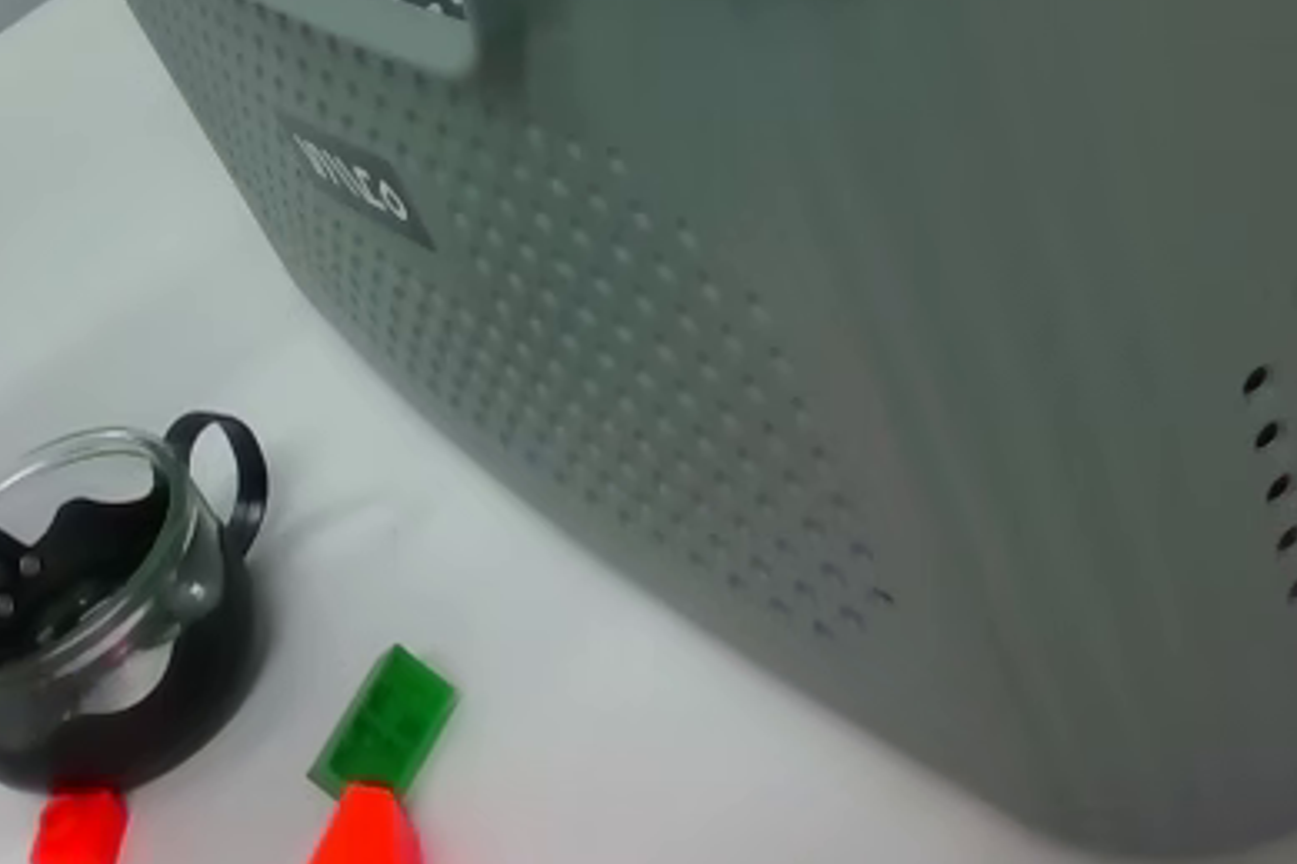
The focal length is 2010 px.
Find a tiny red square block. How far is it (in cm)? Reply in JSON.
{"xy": [78, 835], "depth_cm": 42.2}
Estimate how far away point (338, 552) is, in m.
0.473
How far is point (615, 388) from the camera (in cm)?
34.5
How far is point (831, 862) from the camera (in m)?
0.351
